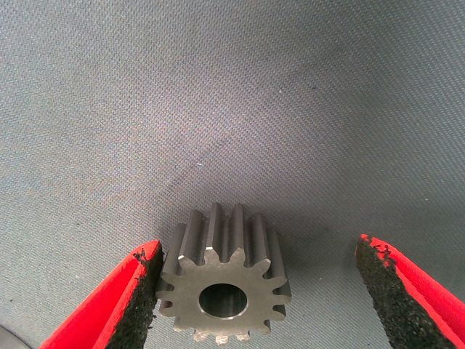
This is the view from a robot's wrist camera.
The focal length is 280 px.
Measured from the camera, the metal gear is 8 cm away.
